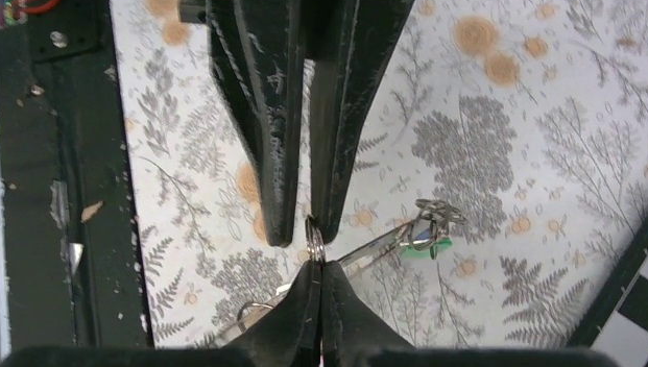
What distance is the spot at pixel x=52, y=199 from the camera at in inches?
Answer: 16.0 inches
Which is closer to where the photo was taken from, the spot at pixel x=19, y=67 or the spot at pixel x=309, y=230?
Answer: the spot at pixel x=309, y=230
Tell me whether the spot at pixel x=296, y=125 is closer to the camera than the spot at pixel x=629, y=361.
Answer: yes
Tell me the distance from the viewpoint to the spot at pixel x=220, y=261. (in inches)
Answer: 15.1 inches
